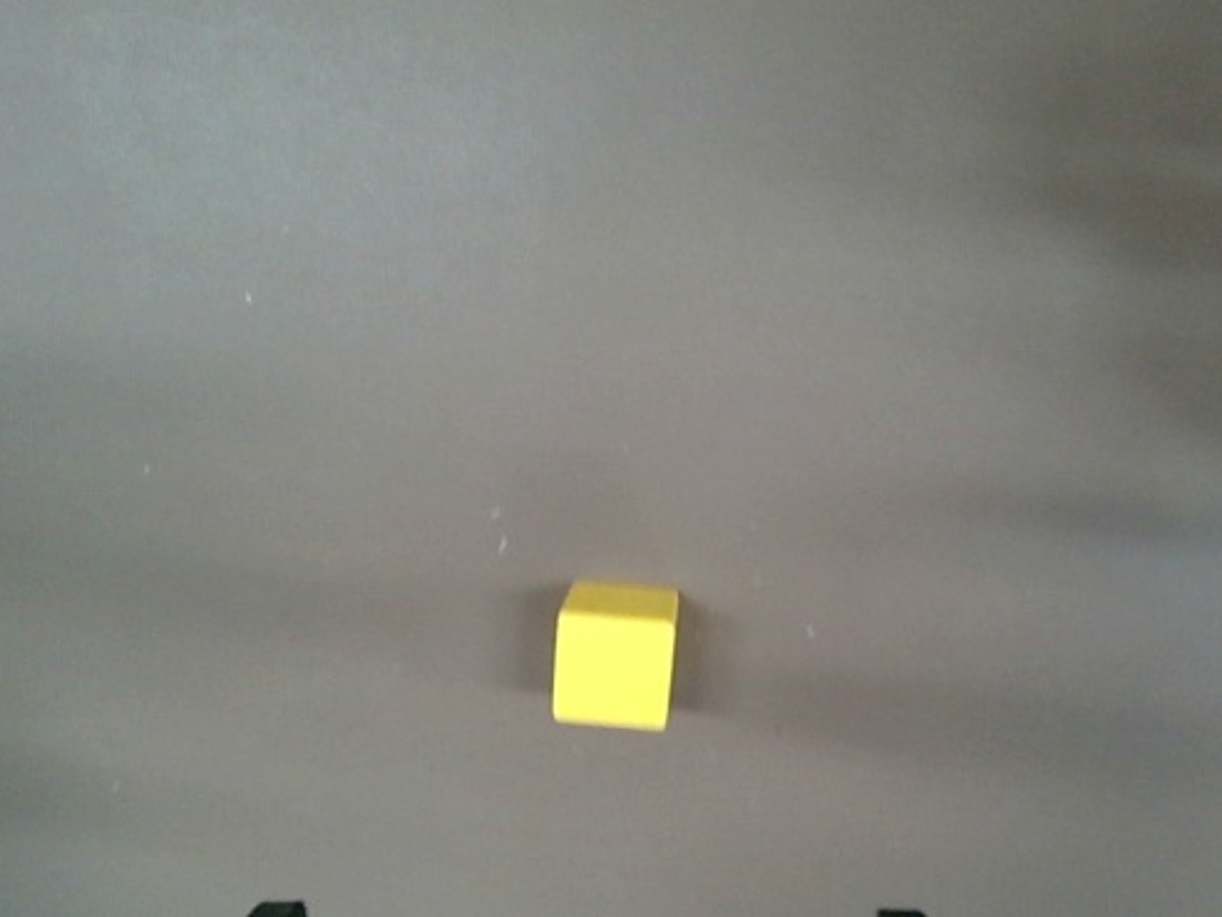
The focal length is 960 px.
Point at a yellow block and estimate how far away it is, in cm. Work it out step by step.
Pixel: (617, 627)
Opposite edges: (609, 727), (620, 585)
Size in pixels = sqrt((620 - 609)^2 + (727 - 585)^2) = 142 px
Actual size: about 6.5 cm
Distance from the camera = focal length * actual size / size in pixels = 960 * 6.5 / 142 = 43.9 cm
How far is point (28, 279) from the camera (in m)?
0.42
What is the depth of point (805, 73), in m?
0.39
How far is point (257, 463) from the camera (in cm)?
44.6
